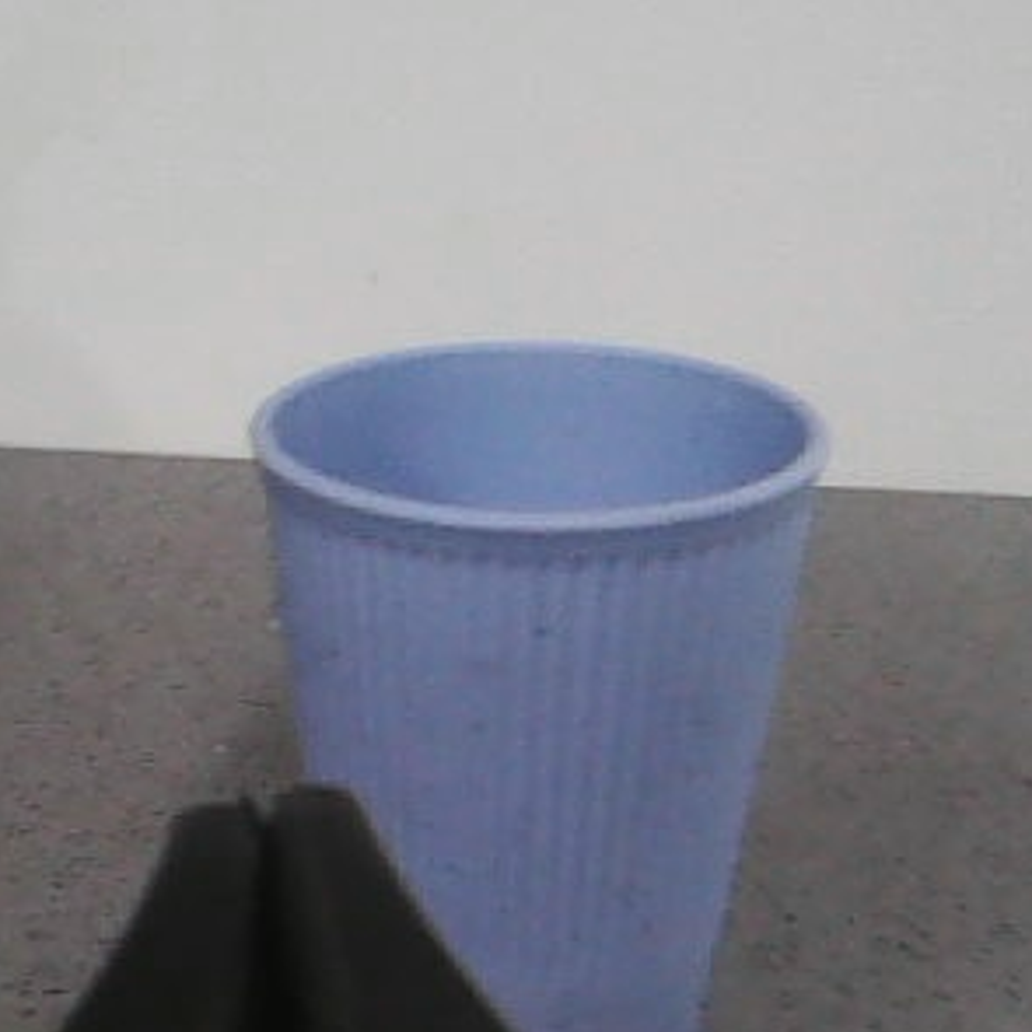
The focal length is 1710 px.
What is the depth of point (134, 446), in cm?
57.3
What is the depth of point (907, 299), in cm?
50.1
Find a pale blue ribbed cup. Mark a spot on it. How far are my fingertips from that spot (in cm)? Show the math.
Where the fingertips would meet: at (289, 921), depth ≈ 11.7 cm
Pale blue ribbed cup: at (533, 536), depth ≈ 21.2 cm
Forward = object depth − fingertip depth = 21.2 − 11.7 = 9.5 cm
Right of the fingertips ≈ 3.1 cm
Down from the fingertips ≈ -2.2 cm
Straight-line distance = √(forward² + right² + down²) = √(9.5² + 3.1² + (-2.2)²) = 10.2 cm
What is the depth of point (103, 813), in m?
0.356
